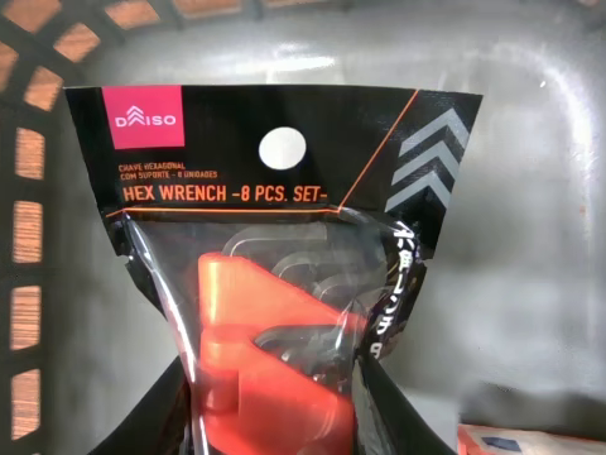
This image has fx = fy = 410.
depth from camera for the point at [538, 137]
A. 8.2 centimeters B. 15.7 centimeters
B.
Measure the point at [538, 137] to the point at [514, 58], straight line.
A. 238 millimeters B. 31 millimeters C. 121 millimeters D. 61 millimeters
B.
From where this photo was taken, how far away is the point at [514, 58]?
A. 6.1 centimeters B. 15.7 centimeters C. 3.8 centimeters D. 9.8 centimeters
B.
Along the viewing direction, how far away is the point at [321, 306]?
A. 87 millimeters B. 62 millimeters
A.
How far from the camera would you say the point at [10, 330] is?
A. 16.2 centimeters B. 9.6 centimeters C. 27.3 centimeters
A.
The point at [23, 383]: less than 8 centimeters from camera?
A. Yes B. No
B.
